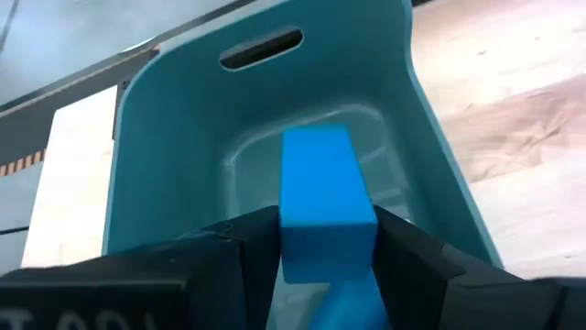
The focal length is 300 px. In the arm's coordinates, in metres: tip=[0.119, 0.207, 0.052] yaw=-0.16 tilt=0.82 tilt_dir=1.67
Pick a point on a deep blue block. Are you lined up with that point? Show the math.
Deep blue block: at (323, 196)
Where the gripper would land, going straight down: (323, 220)
Gap right in the picture: about 0.003 m
Gap up in the picture: about 0.004 m
Picture right, in the arm's axes = (cos(yaw), sin(yaw)) = (cos(-0.16), sin(-0.16)) = (0.987, -0.159)
Picture up, in the arm's axes = (-sin(yaw), cos(yaw)) = (0.159, 0.987)
Move = gap right * picture right + gap up * picture up = 0.003 * (0.987, -0.159) + 0.004 * (0.159, 0.987) = (0.004, 0.003) m
Goal = tip + move = (0.119, 0.207) + (0.004, 0.003) = (0.123, 0.210) m
Distance to move = sqrt(0.004^2 + 0.003^2) = 0.005 m
Lined up (within 0.02 m)? 0.005 < 0.02, so yes
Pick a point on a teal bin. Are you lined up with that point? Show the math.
Teal bin: at (184, 137)
Where the gripper would land, going straight down: (323, 220)
Gap right in the picture: about -0.088 m
Gap up in the picture: about 0.063 m
Picture right, in the arm's axes = (cos(yaw), sin(yaw)) = (cos(-0.16), sin(-0.16)) = (0.987, -0.159)
Picture up, in the arm's axes = (-sin(yaw), cos(yaw)) = (0.159, 0.987)
Move = gap right * picture right + gap up * picture up = -0.088 * (0.987, -0.159) + 0.063 * (0.159, 0.987) = (-0.077, 0.076) m
Goal = tip + move = (0.119, 0.207) + (-0.077, 0.076) = (0.042, 0.283) m
Distance to move = sqrt((-0.077)^2 + 0.076^2) = 0.108 m
Lined up (within 0.02 m)? 0.108 >= 0.02, so no
